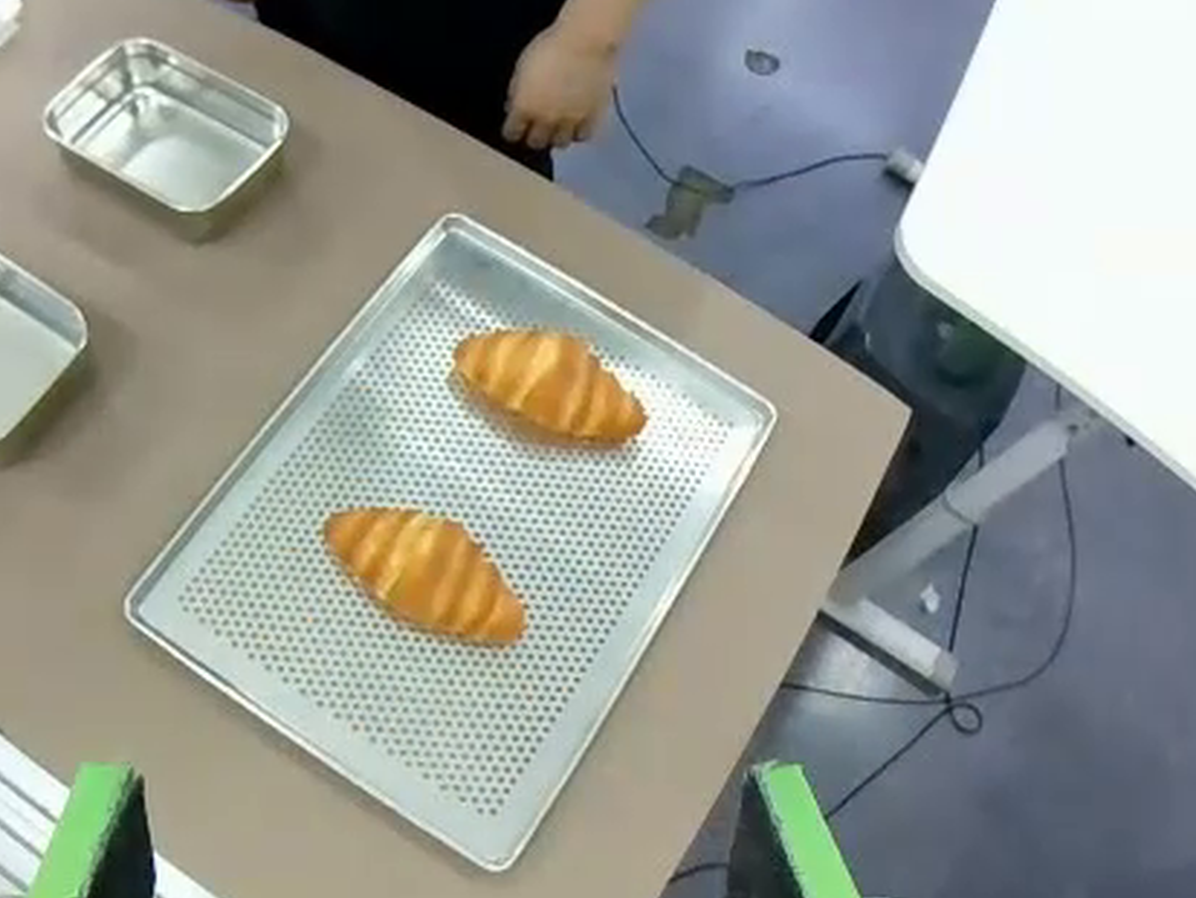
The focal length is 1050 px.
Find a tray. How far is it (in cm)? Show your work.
Pixel: (357, 693)
Endpoints: (282, 407), (644, 648)
Size in pixels = sqrt((644 - 282)^2 + (648 - 407)^2) = 435 px
Real size ≈ 30.8 cm
Depth = focal length * real size / size in pixels = 1050 * 30.8 / 435 = 74.3 cm
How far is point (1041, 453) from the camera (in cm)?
107.4
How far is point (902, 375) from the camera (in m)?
1.368
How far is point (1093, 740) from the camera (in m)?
1.611
